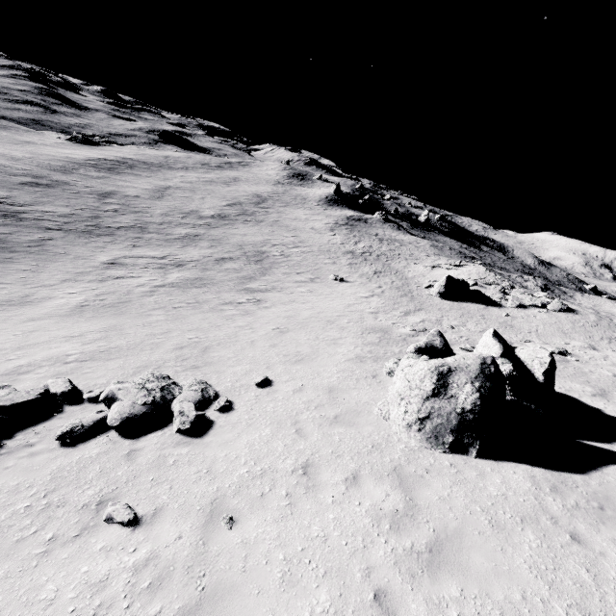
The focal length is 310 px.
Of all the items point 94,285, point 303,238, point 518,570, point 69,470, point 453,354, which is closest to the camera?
point 518,570

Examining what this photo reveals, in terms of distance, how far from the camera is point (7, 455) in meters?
7.10

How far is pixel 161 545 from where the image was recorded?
17.6 ft

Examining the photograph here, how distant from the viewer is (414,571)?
5.14m

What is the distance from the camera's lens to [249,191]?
73750mm

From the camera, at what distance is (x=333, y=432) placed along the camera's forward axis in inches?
342

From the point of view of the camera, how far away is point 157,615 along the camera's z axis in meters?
4.38

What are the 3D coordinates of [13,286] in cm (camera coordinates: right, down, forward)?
(-1759, -130, 1842)

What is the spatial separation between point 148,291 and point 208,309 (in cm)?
550

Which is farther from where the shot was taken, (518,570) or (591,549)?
(591,549)

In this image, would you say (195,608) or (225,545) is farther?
(225,545)

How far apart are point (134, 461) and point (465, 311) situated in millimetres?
25919

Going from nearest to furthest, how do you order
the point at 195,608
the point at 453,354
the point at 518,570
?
the point at 195,608 < the point at 518,570 < the point at 453,354

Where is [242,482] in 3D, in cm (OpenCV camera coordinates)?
(-145, 385, 679)

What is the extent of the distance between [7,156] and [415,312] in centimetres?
6548

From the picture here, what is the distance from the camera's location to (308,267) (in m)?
35.2

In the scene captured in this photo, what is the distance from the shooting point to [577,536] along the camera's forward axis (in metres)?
5.94

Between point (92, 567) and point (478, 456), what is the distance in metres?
8.50

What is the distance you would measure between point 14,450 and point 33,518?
2.43 metres

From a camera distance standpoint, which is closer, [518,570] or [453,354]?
[518,570]

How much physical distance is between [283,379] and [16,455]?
7.38 metres

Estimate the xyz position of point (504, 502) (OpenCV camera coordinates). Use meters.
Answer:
(4.23, 4.19, 6.62)

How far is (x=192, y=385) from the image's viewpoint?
10312mm
